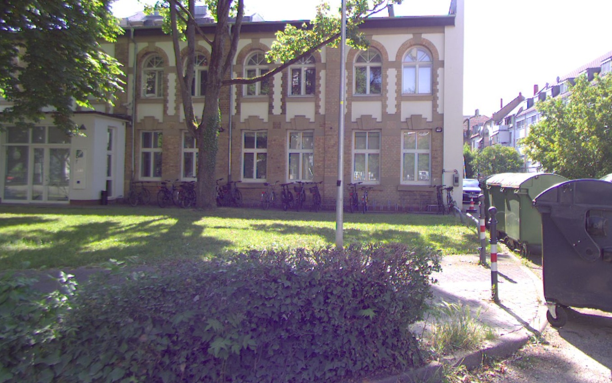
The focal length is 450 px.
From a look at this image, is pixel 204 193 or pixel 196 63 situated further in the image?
pixel 196 63

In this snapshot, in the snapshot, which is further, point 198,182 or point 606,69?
point 606,69

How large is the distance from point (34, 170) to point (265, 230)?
17830mm

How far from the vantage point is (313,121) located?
19.2 m

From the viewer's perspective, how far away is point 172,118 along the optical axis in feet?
67.9

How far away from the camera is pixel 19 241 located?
8154 millimetres

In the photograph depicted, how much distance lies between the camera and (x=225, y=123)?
789 inches

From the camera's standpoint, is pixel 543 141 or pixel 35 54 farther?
pixel 543 141

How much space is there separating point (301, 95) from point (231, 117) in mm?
3288

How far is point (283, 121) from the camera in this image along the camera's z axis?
1948 cm

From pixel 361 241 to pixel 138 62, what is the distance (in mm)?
17226

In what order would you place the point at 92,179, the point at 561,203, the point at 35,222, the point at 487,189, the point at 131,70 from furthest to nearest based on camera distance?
the point at 131,70, the point at 92,179, the point at 35,222, the point at 487,189, the point at 561,203

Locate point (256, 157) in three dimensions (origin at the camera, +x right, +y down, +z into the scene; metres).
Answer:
(-2.59, -1.72, 23.89)

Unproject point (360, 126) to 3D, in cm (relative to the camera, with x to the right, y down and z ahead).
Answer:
(237, -267, 1880)

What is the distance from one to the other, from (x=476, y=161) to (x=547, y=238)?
78223 millimetres

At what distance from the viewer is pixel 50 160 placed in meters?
22.3

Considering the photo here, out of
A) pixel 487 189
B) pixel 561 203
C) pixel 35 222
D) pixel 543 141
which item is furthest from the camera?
pixel 543 141

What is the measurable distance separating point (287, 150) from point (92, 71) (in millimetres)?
8307

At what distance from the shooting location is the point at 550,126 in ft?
99.6

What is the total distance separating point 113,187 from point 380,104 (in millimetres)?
12380

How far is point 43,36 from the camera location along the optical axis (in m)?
13.4

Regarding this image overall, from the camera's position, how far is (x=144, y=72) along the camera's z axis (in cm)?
2318

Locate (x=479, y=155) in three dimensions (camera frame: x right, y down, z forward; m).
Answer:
(30.75, -6.00, 76.04)
